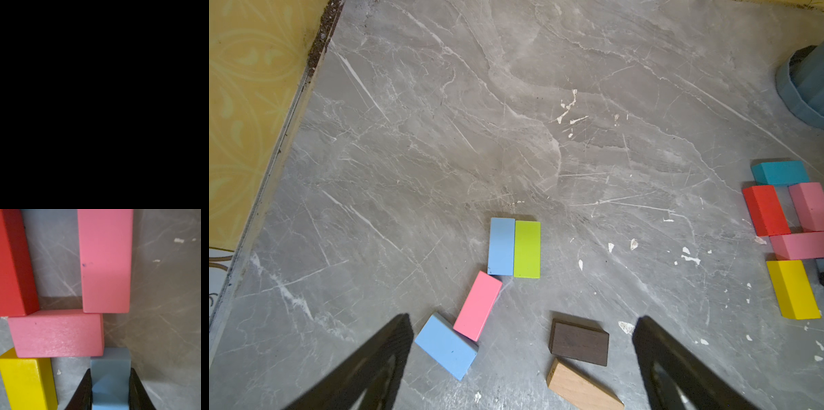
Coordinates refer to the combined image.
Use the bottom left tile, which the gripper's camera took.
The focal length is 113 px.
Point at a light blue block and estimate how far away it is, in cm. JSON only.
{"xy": [110, 360], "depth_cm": 7.9}
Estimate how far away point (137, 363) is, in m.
0.095
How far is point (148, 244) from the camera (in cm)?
7.4
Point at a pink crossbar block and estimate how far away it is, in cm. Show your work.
Location: (57, 334)
Edge pixels: (11, 334), (103, 332)
Size in the image = √((103 - 11)² + (334 - 332)²) = 92 px
Physical size ≈ 6.3 cm
Distance from the camera = focal length × physical size / size in the image = 113 × 6.3 / 92 = 7.7 cm
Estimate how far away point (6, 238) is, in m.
0.062
